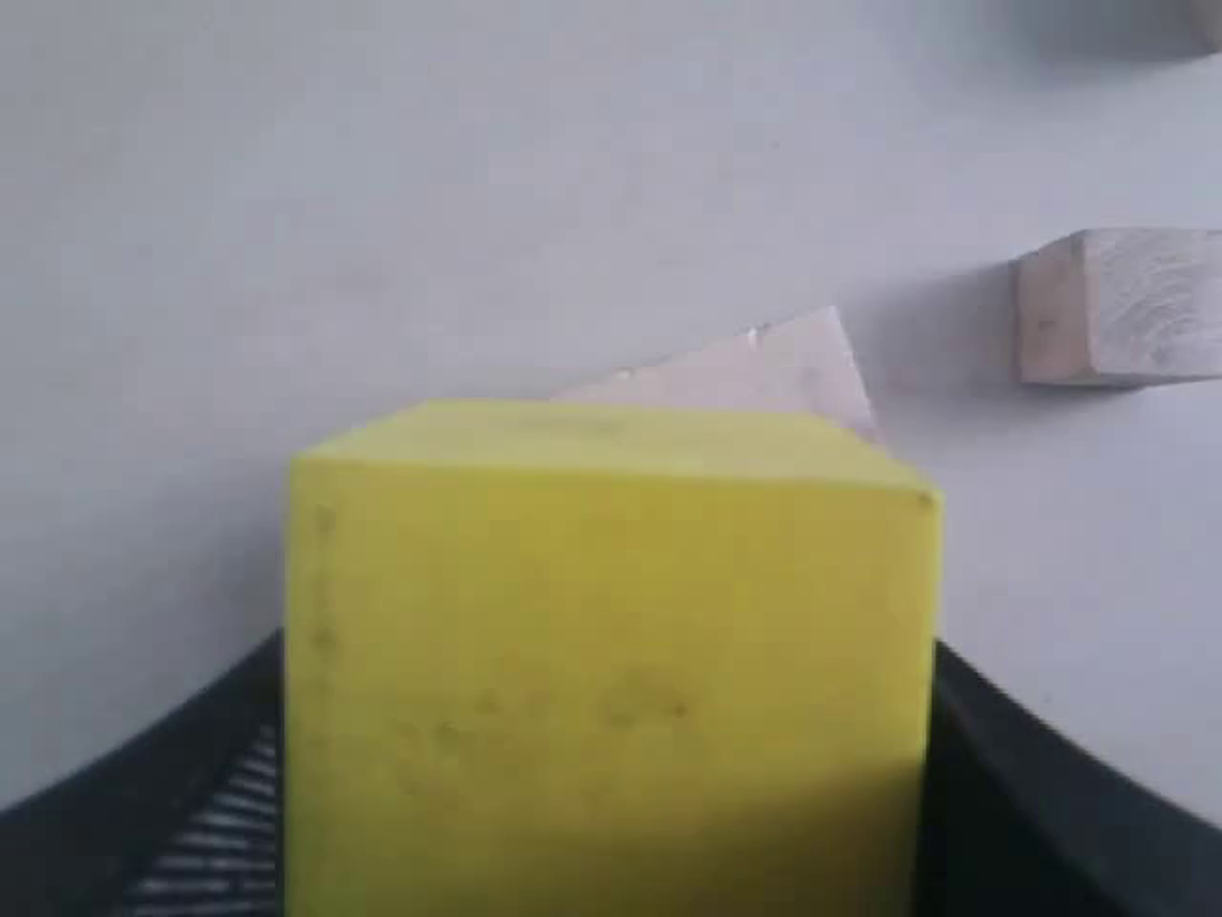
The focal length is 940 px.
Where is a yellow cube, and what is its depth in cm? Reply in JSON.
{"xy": [613, 648], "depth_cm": 8.0}
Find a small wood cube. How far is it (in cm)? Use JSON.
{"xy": [1117, 304], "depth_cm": 24.5}
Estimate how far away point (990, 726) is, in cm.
8.2
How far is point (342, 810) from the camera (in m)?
0.081
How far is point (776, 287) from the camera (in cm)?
28.3
